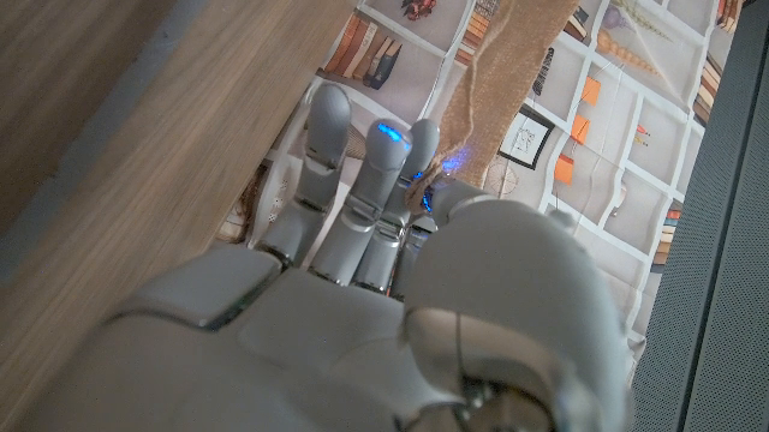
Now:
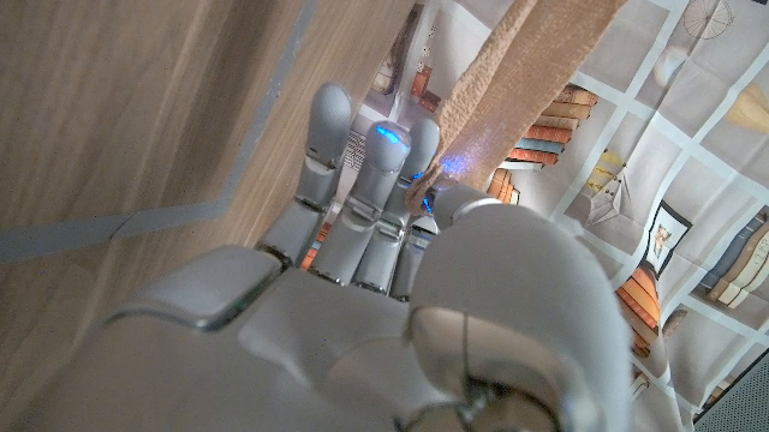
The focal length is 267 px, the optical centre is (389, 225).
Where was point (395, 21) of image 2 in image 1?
[236, 180]
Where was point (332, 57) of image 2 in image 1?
[110, 253]
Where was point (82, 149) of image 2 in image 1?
out of view
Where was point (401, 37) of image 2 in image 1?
[251, 189]
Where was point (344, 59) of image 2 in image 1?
[142, 244]
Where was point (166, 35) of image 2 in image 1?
out of view
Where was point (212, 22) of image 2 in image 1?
out of view
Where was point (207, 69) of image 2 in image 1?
out of view
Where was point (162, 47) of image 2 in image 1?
out of view
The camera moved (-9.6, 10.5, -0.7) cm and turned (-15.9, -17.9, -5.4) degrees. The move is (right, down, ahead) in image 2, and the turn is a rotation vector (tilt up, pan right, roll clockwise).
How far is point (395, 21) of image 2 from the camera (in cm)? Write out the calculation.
Same point in image 1: (236, 180)
Lens distortion: small, but non-square pixels can throw off triangulation
Estimated depth ≈ 41.7 cm
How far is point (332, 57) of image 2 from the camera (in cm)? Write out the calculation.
Same point in image 1: (110, 253)
Lens distortion: small, but non-square pixels can throw off triangulation
Estimated depth ≈ 30.3 cm
